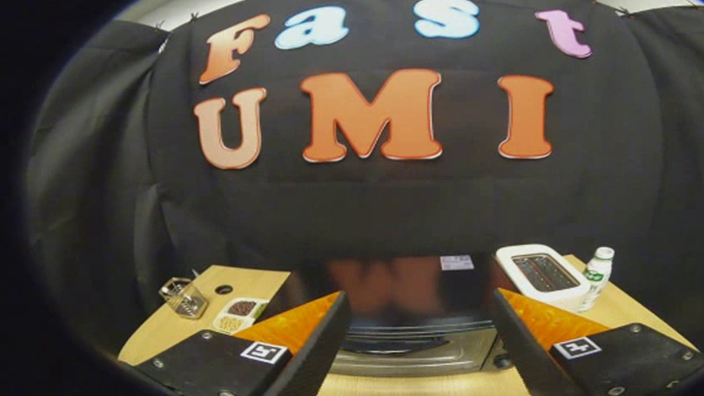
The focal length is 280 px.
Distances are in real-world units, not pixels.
Please give distance of point <539, 169> from point <333, 211>. Roughly is fine. Don't use digits. twenty-four inches
Please give distance of point <592, 207> from point <198, 240>. Roughly is fine. Don't use digits. fifty-six inches
Please give distance of point <495, 121> from point <515, 385>. Roughly is fine. Don't use digits. twenty-eight inches
From this vantage point, how far off is point <365, 166>? Roughly is fine. Don't use digits. thirty inches
Camera distance of point <198, 240>? Roughly is fine. Don't use digits. thirty-eight inches
